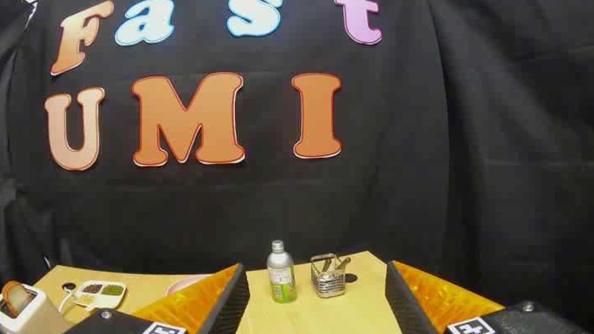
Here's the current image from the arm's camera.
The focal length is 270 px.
For this image, determine the depth of point (498, 122).
(1) 70.1 centimetres
(2) 167.6 centimetres
(3) 108.4 centimetres
(4) 259.1 centimetres
(1) 70.1 centimetres
What's the depth of point (442, 154) in this frame?
(1) 87.9 centimetres
(2) 42.9 centimetres
(1) 87.9 centimetres
Please report the distance between the lens and point (481, 169).
(1) 41.5 centimetres
(2) 141.5 centimetres
(3) 76.6 centimetres
(4) 261.1 centimetres
(3) 76.6 centimetres
checking depth order, the bottle at (282, 272) or point (105, 84) nearer the camera?
(1) the bottle at (282, 272)
(2) point (105, 84)
(1) the bottle at (282, 272)
How far away does point (177, 134) sit from the point where this was shot?
(1) 51.6 centimetres
(2) 77.8 centimetres
(3) 176.8 centimetres
(4) 117.3 centimetres
(2) 77.8 centimetres
I want to know how far point (177, 134) is from the bottle at (282, 272).
(1) 19.8 centimetres
(2) 54.7 centimetres
(3) 32.9 centimetres
(2) 54.7 centimetres
How far back from point (360, 289) is point (404, 115) along the optical axis?
(1) 61.1 centimetres
(2) 37.6 centimetres
(3) 23.1 centimetres
(3) 23.1 centimetres
